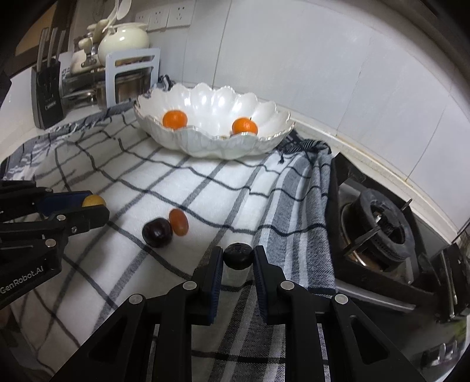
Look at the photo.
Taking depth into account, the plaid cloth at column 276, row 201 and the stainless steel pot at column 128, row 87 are 48.9 cm apart.
